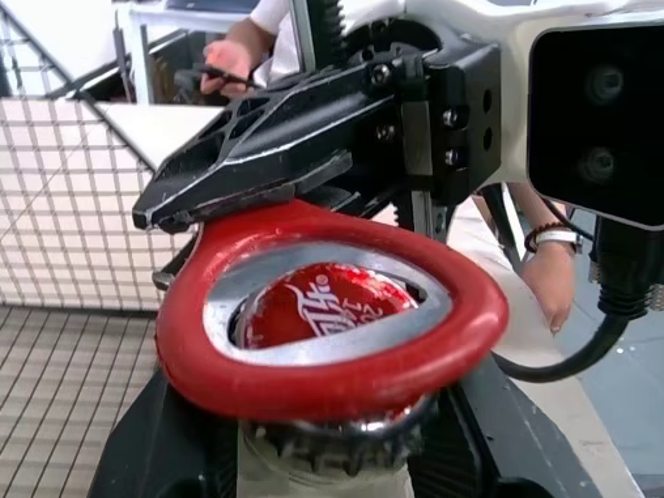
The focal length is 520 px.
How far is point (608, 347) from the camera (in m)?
0.142
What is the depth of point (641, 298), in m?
0.129
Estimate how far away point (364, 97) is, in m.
0.119
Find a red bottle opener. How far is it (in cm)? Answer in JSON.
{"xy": [367, 370], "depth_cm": 5.7}
